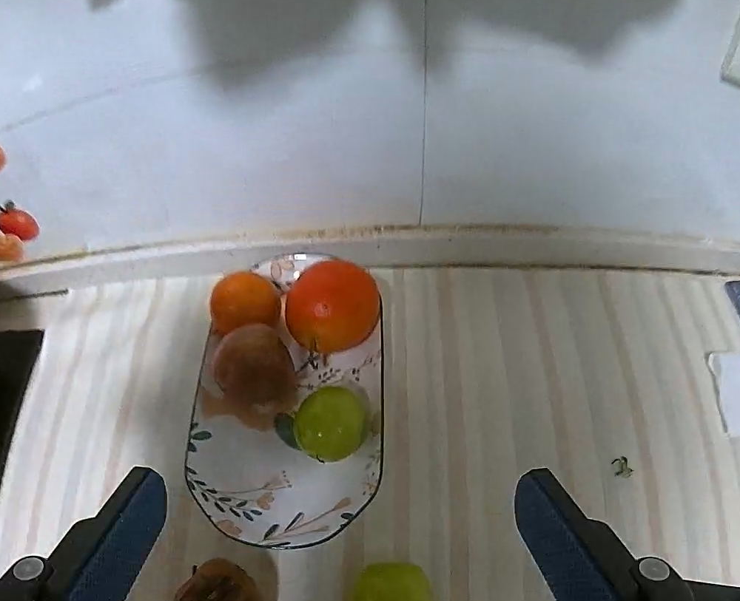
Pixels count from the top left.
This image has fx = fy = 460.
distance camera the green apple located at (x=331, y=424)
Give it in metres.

Roughly 0.317 m from the viewpoint.

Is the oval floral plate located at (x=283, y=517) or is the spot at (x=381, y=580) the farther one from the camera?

The oval floral plate located at (x=283, y=517), I'd say.

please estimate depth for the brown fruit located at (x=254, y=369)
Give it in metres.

That's 0.338 m.

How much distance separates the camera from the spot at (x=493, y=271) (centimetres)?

Around 46.7 cm.

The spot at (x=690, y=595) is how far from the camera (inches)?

Maybe 2.1 in.

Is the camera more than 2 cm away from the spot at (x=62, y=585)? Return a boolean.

true

